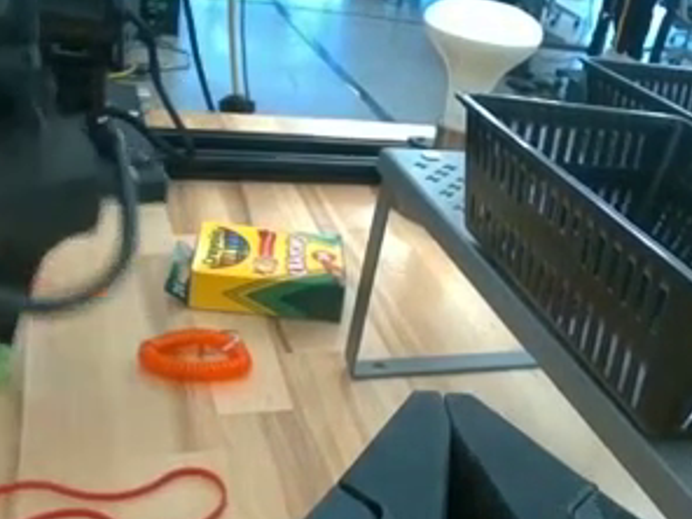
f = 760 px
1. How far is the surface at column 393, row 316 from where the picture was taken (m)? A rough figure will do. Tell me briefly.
The camera is separated from the surface at column 393, row 316 by 0.51 metres.
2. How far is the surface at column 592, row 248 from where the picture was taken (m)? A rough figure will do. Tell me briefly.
The camera is separated from the surface at column 592, row 248 by 0.22 metres.
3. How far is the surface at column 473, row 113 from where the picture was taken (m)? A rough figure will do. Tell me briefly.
The camera is separated from the surface at column 473, row 113 by 0.28 metres.
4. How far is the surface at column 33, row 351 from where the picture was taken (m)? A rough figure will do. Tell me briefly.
The camera is separated from the surface at column 33, row 351 by 0.42 metres.
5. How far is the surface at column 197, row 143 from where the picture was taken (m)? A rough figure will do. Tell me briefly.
The camera is separated from the surface at column 197, row 143 by 0.69 metres.
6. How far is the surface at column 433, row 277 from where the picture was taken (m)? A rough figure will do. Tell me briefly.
The camera is separated from the surface at column 433, row 277 by 0.57 metres.
